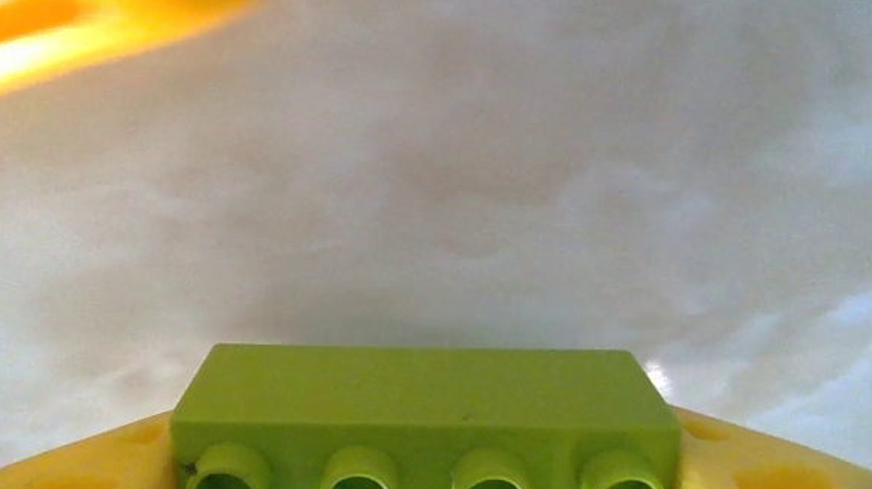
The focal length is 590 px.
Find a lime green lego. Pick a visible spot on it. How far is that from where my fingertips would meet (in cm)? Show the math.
Where the fingertips would meet: at (406, 439), depth ≈ 9.3 cm
Lime green lego: at (327, 458), depth ≈ 7.2 cm
Ahead = object depth - fingertip depth = 7.2 - 9.3 = -2.1 cm
Right of the fingertips ≈ -1.0 cm
Down from the fingertips ≈ -0.6 cm
Distance = √(ahead² + right² + down²) = √((-2.1)² + (-1.0)² + (-0.6)²) = 2.4 cm
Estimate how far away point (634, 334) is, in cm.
10.6
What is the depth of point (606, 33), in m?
0.093
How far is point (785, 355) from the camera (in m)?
0.105
